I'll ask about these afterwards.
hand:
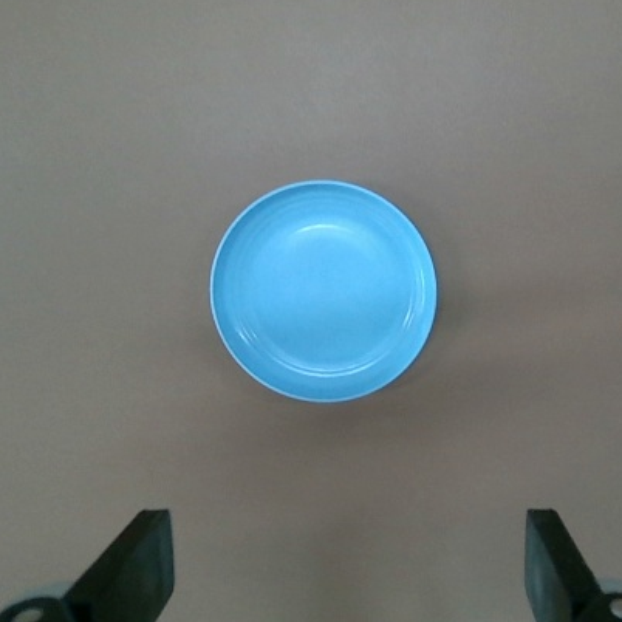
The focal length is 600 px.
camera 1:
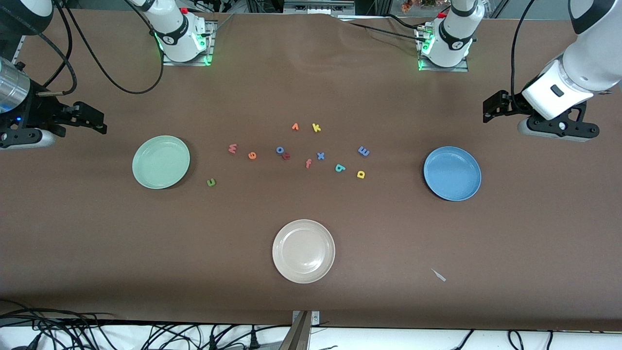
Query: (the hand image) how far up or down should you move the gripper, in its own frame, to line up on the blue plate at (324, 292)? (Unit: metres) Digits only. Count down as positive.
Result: -0.031
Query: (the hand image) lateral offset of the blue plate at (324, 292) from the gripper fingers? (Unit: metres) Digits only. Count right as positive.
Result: -0.049
